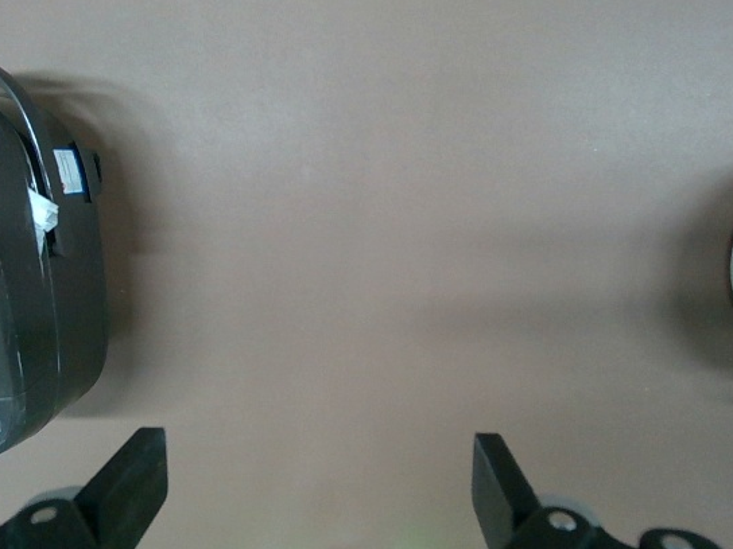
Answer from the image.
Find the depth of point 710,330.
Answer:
Approx. 62 centimetres.
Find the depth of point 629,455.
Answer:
Approx. 65 centimetres.
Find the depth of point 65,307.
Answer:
Approx. 49 centimetres.
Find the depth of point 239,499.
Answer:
Approx. 68 centimetres.
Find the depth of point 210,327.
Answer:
Approx. 63 centimetres.
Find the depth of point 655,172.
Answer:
Approx. 58 centimetres.
